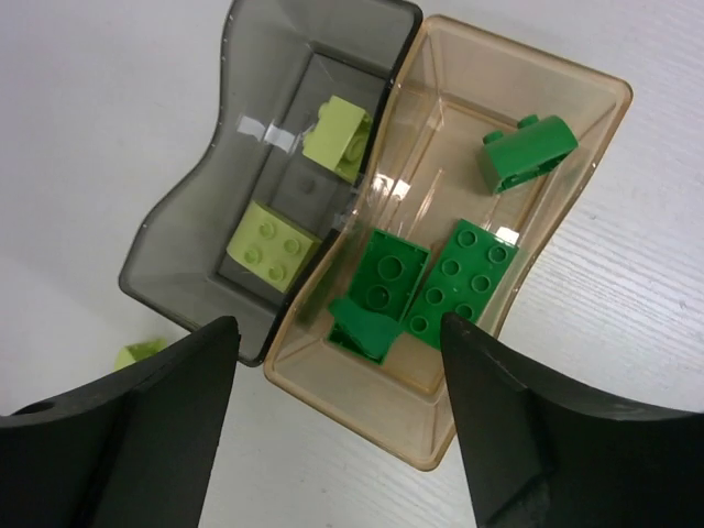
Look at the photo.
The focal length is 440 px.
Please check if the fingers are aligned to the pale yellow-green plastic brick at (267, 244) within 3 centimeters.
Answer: No
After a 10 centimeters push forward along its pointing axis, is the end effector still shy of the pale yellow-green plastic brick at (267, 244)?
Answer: No
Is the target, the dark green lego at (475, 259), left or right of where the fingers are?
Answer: The dark green lego at (475, 259)? right.
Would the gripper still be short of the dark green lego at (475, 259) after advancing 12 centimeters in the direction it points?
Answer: No
